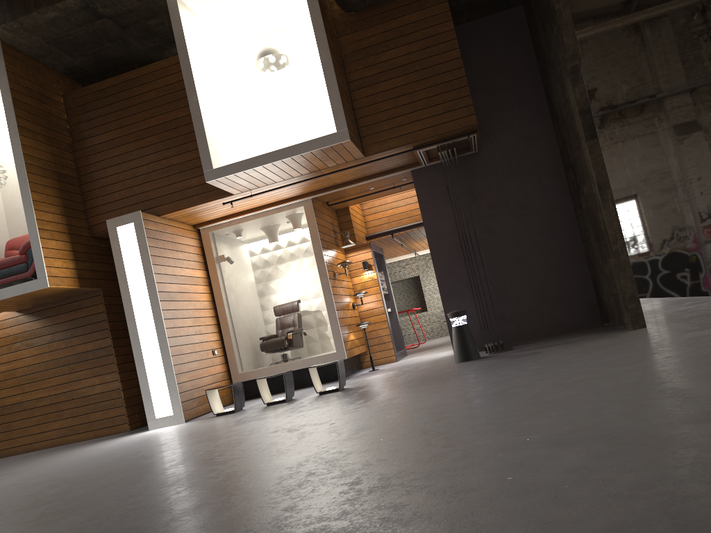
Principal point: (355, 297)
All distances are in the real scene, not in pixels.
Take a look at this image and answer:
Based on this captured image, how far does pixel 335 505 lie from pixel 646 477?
4.02 feet

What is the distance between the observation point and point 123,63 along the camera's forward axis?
9.90 metres

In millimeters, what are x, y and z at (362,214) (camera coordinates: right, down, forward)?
(139, -1738, 12961)

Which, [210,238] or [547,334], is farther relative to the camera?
[210,238]

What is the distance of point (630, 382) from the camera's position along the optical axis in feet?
12.9

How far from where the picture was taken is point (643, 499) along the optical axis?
189 centimetres

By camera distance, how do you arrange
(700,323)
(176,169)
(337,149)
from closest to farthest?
(700,323) < (337,149) < (176,169)

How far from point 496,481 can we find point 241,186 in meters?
6.99

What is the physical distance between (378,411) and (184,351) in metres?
4.72

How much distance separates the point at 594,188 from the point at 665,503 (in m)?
6.36

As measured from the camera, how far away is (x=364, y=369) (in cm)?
1141

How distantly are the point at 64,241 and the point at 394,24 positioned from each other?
5.62 metres

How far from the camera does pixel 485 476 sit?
2.53 meters

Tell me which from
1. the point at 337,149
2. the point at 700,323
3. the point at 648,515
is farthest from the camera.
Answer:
the point at 337,149

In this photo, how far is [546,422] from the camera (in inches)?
130

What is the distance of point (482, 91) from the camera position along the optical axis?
31.6 ft

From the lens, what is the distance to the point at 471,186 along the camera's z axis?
9.66m

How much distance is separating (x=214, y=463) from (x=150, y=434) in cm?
392

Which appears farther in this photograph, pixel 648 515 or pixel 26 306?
pixel 26 306

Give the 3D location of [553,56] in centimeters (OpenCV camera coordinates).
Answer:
(261, -317, 810)

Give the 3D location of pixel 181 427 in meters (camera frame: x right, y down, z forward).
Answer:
(-2.28, 1.70, 8.06)

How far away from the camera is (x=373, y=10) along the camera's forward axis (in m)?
8.59

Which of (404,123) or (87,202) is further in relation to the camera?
(87,202)
